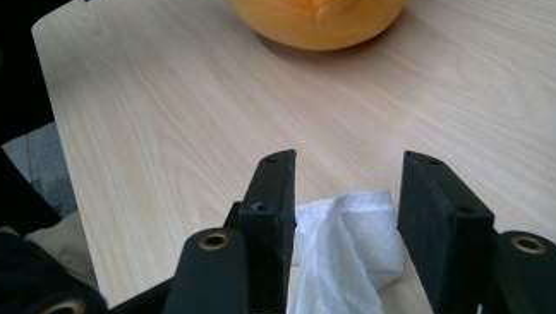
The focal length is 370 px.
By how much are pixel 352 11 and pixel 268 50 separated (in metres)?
0.10

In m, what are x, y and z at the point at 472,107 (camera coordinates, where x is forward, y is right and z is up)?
(0.197, 0.108, 0.028)

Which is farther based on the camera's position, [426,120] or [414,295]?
[426,120]

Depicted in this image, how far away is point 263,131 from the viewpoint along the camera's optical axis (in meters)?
0.24

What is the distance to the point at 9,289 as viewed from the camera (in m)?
0.28

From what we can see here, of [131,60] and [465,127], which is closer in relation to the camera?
[465,127]

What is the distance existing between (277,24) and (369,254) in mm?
153

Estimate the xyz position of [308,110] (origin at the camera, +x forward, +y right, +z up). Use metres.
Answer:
(0.239, 0.020, 0.030)

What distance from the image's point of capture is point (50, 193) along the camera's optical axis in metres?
1.40

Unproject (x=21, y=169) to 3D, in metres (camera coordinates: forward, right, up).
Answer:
(1.556, -1.003, -0.047)

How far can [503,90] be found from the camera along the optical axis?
197 millimetres

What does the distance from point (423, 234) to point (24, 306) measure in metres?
0.29

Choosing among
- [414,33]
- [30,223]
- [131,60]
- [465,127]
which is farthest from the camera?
[30,223]

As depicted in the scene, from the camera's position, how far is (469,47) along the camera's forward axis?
225mm

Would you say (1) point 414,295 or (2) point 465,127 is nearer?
(1) point 414,295

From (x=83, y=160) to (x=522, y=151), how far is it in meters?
0.29

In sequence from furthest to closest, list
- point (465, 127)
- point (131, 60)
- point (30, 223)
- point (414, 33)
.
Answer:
point (30, 223)
point (131, 60)
point (414, 33)
point (465, 127)

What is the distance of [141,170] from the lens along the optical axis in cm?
25.8

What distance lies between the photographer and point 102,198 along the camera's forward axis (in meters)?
0.26

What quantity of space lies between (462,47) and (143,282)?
0.23 metres

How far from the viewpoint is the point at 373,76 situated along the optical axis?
0.784ft

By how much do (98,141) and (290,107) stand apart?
0.15 metres

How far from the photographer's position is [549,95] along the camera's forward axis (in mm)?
185
